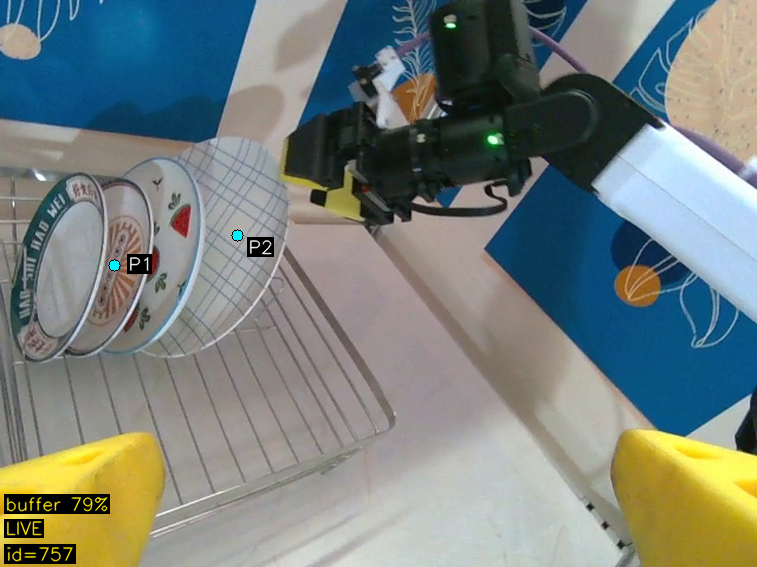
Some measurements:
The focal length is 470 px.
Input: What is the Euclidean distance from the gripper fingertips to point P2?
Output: 423 millimeters
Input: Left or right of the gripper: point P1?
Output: Left
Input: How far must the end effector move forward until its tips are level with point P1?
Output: 311 millimeters
